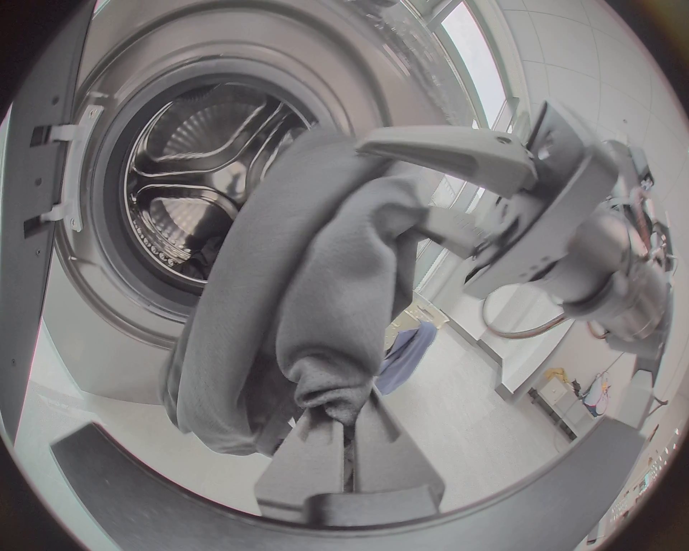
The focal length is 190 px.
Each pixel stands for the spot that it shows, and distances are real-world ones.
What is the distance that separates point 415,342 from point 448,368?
926 millimetres

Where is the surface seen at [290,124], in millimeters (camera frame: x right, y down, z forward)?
(-134, -373, 372)

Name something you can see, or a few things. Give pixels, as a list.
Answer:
- dark grey cloth garment (301, 288)

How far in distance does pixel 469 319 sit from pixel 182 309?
2.458 metres

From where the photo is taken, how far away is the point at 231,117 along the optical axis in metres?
0.298

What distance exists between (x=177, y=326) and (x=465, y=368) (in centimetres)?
181.2

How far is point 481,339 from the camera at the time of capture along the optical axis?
201.6 cm

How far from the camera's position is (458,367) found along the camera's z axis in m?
1.237

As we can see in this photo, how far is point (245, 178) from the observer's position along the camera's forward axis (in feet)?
1.253

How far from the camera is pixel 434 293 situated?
192.8cm

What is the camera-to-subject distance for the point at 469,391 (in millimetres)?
1003

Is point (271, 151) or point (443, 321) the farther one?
point (443, 321)

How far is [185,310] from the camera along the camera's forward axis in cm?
20.2

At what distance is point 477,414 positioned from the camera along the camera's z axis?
2.619ft

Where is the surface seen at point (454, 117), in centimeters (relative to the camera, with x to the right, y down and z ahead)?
(18.2, -26.1, 22.2)

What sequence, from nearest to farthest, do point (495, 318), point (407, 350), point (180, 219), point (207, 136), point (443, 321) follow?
1. point (207, 136)
2. point (180, 219)
3. point (407, 350)
4. point (443, 321)
5. point (495, 318)

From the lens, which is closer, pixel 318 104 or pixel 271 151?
pixel 318 104

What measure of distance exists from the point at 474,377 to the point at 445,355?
34.6 cm
